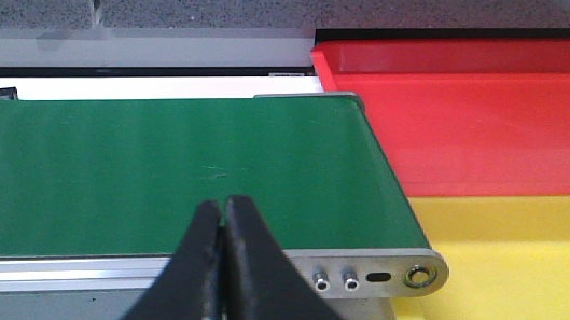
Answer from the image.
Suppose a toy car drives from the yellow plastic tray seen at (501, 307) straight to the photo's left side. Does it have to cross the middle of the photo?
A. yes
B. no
A

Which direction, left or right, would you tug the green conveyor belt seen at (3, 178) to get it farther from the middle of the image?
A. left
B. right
A

